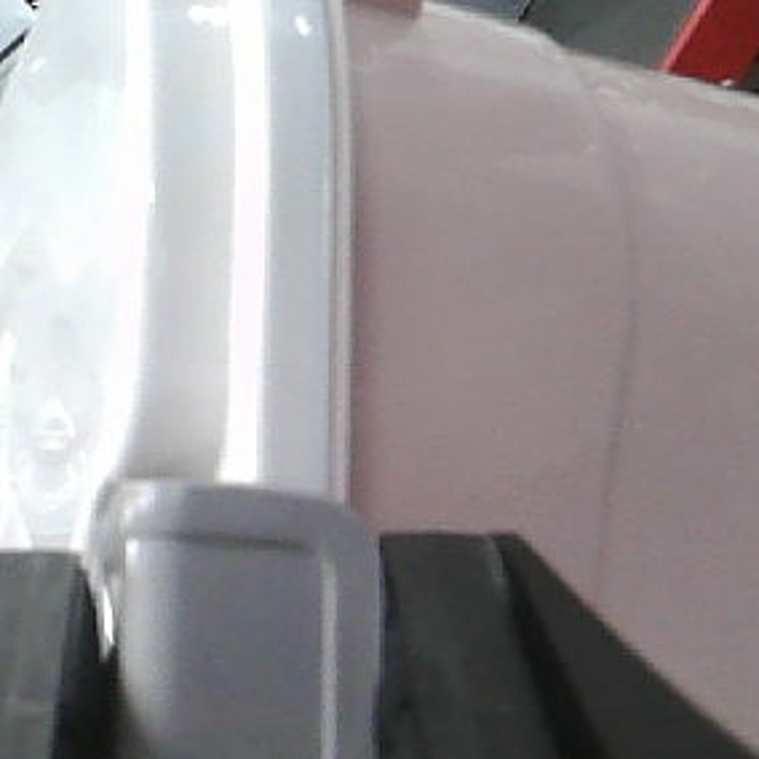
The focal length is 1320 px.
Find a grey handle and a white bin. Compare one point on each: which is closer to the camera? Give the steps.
Grey handle: at (241, 725), depth ≈ 9.6 cm
White bin: at (642, 375), depth ≈ 14.4 cm
Comparison: 9.6 < 14.4
Answer: grey handle
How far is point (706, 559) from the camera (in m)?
0.137
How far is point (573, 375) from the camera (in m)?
0.136
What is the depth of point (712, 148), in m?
0.173
